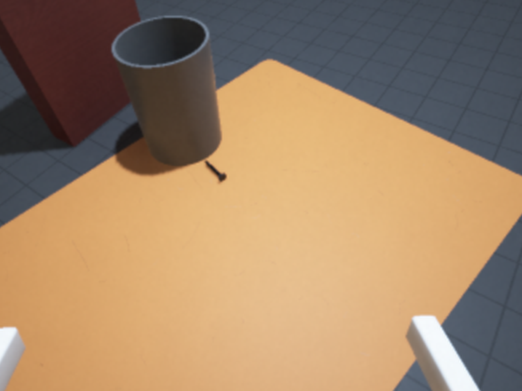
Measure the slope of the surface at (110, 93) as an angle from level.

90°

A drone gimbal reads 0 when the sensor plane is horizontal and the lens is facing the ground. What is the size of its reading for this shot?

39°

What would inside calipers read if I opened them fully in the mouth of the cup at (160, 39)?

63 millimeters

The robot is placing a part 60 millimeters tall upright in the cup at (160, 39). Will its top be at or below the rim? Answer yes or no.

yes

